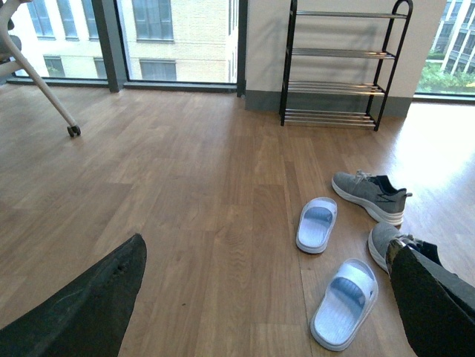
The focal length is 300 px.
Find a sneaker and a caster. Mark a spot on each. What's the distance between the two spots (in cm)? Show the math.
Sneaker: at (373, 193), depth ~ 91.8 cm
Caster: at (73, 130), depth ~ 140.1 cm
Gap across the image ~ 123.9 cm
Depth gap = 140.1 - 91.8 = 48.3 cm
Straight-line distance = sqrt(gap across the image**2 + depth gap**2) = sqrt(123.9**2 + 48.3**2) = 133.0 cm
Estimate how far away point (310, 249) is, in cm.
76.1
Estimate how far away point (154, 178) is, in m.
1.056
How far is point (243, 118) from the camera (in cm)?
158.1
